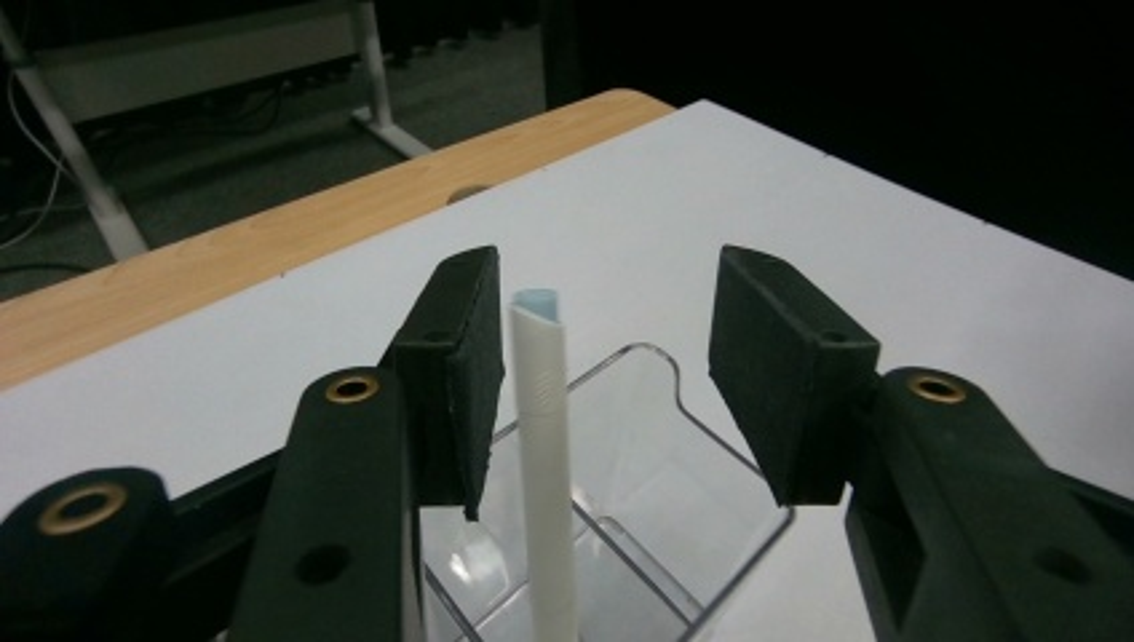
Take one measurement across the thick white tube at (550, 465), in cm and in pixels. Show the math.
True size: about 1.0 cm
Edge pixels: (522, 467), (567, 464)
Size in pixels = sqrt((567 - 522)^2 + (467 - 464)^2) = 45 px
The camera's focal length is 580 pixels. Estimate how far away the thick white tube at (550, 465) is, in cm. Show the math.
Depth = focal length * true size / size in pixels = 580 * 1.0 / 45 = 12.9 cm
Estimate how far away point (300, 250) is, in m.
0.38
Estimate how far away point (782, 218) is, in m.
0.40
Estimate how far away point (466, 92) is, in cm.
209.6
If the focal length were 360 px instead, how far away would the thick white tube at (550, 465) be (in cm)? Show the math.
Depth = focal length * true size / size in pixels = 360 * 1.0 / 45 = 8.0 cm
